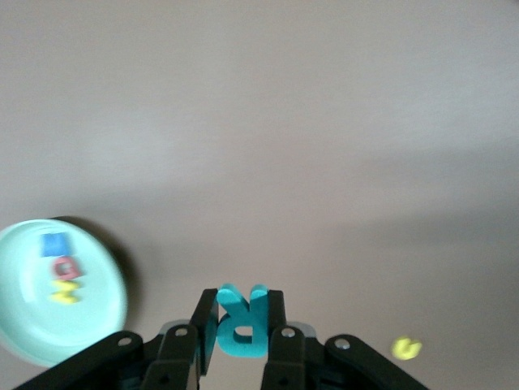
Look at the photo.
Filling the blank in 'the teal letter located at x=241, y=323 is to the ___ of the yellow letter located at x=405, y=349', which word makes it false, right or left?
Right
If this photo were mirrored side-to-side, on which side of centre would the mint green plate located at x=98, y=320 be: right or left?
Right
Wiping the photo from its left edge toward its right edge, which gets reached sooner, the yellow letter located at x=405, y=349 or the teal letter located at x=241, y=323?
The teal letter
